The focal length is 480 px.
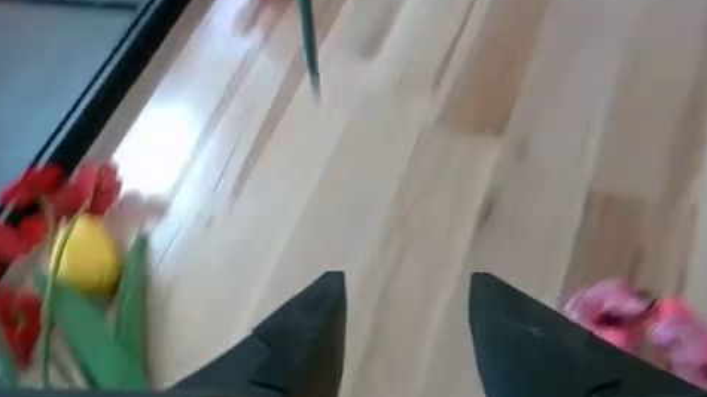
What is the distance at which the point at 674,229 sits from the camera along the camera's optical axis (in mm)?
195

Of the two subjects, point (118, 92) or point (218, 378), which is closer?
point (218, 378)

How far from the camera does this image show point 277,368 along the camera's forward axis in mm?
63

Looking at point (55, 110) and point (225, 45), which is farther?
point (55, 110)

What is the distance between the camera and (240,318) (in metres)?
0.240

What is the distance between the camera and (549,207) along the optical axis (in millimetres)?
217

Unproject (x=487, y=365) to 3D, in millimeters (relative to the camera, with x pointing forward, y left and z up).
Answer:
(91, -26, -32)

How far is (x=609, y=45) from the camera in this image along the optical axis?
25.0cm

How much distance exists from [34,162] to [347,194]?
22.4cm

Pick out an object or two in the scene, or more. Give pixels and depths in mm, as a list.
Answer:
- yellow bloom [84, 252]: 259 mm

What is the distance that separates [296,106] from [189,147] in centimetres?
7.5

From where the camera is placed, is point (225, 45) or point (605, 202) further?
point (225, 45)

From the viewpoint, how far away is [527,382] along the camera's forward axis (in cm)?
7.5

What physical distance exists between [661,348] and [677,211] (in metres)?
0.066

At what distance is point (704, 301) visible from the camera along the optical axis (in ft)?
0.588

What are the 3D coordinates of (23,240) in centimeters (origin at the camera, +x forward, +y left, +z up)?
(26.1, 17.6, -2.2)

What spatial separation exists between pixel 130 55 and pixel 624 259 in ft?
1.158

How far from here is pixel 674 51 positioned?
23.6cm
